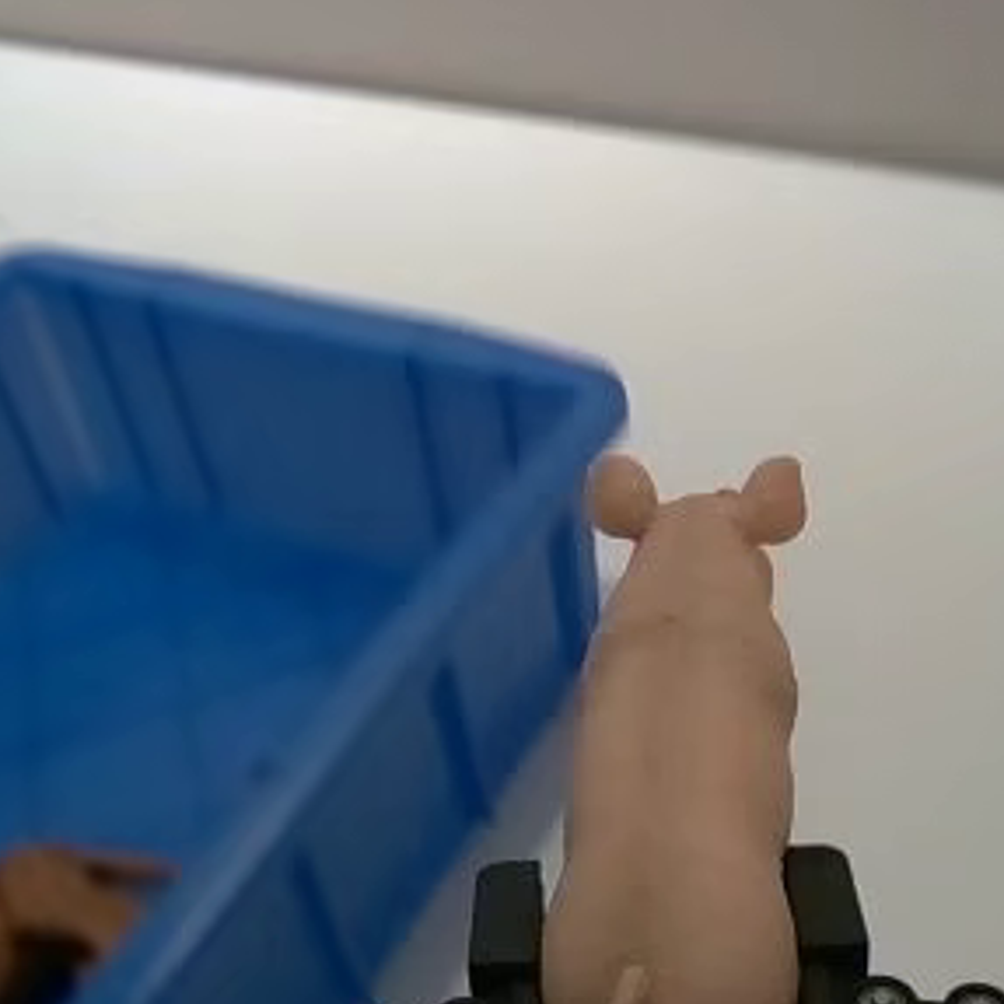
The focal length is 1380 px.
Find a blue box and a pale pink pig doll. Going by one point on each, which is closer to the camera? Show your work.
Blue box: pixel (176, 564), depth ≈ 35.7 cm
Pale pink pig doll: pixel (673, 970), depth ≈ 15.1 cm
Depths: 15.1 < 35.7
Closer to the camera: pale pink pig doll
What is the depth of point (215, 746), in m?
0.313
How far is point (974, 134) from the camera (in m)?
0.485
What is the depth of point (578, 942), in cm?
15.5
